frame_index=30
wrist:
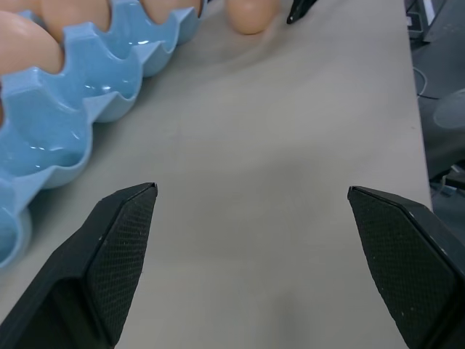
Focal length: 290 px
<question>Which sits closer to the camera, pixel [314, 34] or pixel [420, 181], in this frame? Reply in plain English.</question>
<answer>pixel [420, 181]</answer>
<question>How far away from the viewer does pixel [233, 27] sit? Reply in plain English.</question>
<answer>About 255 millimeters.</answer>
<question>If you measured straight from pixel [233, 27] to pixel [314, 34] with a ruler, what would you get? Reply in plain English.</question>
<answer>Around 71 millimeters, point to point.</answer>
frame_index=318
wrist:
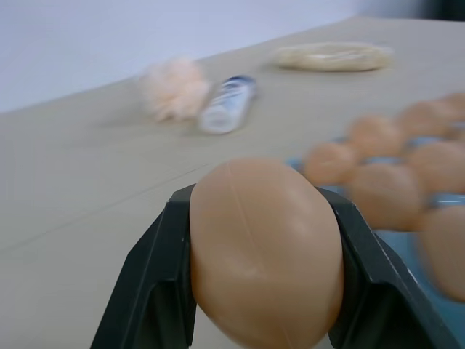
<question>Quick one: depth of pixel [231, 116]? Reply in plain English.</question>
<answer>Pixel [231, 116] sits about 339 millimeters away.</answer>
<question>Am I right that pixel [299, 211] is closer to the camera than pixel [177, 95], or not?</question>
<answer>Yep</answer>
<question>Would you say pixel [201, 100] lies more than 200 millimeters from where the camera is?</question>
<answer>Yep</answer>
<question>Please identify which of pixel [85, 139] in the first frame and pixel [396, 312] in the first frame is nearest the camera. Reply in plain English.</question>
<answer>Pixel [396, 312] in the first frame is nearer the lens.</answer>
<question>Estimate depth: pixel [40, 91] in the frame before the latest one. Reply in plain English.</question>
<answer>Depth: 149 millimeters.</answer>
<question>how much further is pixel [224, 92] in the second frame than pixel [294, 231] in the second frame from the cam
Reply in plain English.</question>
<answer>313 millimeters farther.</answer>
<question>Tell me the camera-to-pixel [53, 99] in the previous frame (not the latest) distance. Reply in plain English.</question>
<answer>Close to 153 millimeters.</answer>
